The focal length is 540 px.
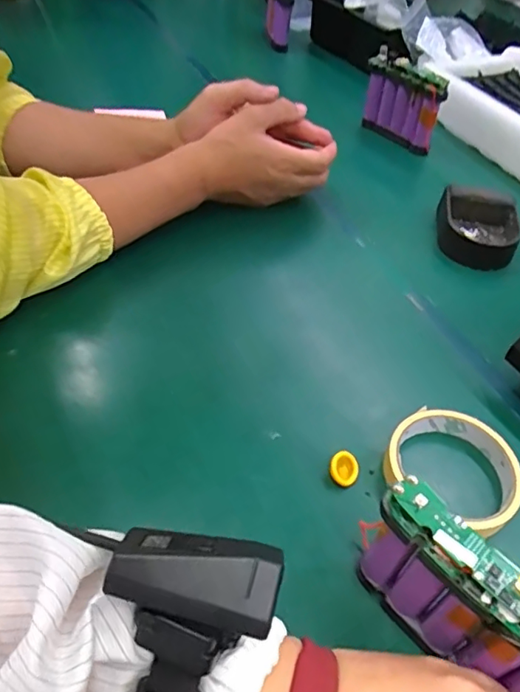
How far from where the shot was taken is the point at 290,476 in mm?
371

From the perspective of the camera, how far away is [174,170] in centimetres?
49.7

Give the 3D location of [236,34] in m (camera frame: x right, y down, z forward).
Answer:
(-0.055, -0.741, 1.283)

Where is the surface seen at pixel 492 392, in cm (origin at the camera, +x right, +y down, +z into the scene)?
(18.3, 3.7, 42.6)

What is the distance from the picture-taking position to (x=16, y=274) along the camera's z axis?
0.417m

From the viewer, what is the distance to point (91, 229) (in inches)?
17.91

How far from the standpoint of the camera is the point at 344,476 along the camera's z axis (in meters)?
0.364

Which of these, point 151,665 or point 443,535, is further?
point 443,535

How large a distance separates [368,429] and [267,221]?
25.4 centimetres

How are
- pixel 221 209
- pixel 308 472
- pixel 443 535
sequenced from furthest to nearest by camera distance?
pixel 221 209 > pixel 308 472 > pixel 443 535

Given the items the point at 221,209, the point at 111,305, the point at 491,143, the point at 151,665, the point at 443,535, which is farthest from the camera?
the point at 491,143

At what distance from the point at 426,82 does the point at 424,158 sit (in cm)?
9.4

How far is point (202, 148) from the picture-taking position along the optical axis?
0.497 meters

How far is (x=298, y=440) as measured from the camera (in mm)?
388

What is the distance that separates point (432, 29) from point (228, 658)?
89.1 cm

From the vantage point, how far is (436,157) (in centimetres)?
70.0

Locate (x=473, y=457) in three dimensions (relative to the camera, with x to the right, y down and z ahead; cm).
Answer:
(15.6, 8.2, 39.5)

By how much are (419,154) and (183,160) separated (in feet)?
1.172

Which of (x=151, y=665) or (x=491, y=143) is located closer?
(x=151, y=665)

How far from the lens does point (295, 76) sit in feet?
3.139

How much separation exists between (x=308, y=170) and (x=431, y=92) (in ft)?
0.724
